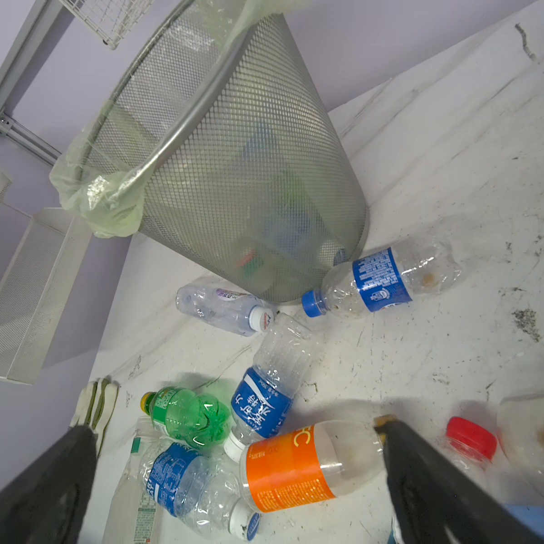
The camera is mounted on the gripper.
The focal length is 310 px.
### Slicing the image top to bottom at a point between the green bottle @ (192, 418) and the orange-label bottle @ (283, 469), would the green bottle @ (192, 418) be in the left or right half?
Left

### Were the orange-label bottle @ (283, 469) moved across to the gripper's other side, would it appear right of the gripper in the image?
No

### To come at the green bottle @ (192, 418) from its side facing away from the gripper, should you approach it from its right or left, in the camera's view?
Left

